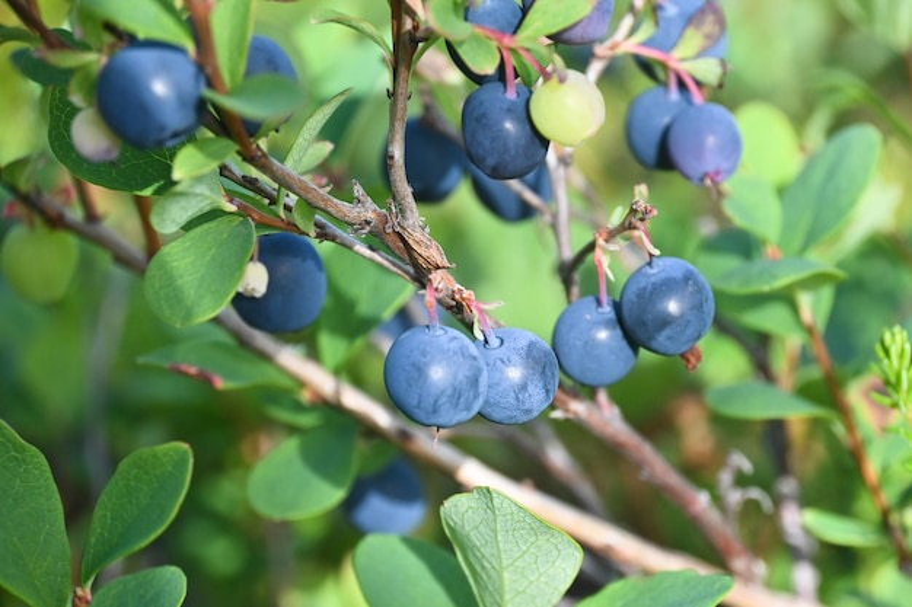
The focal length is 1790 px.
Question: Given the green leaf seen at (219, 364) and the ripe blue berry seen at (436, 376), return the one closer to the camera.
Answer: the ripe blue berry

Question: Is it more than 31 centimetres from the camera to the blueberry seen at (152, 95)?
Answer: no

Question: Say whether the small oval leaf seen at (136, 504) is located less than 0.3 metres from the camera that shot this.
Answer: yes

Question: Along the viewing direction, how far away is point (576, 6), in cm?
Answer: 15.7 centimetres

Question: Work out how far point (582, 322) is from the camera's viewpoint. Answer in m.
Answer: 0.174 metres

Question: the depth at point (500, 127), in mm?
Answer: 165 millimetres

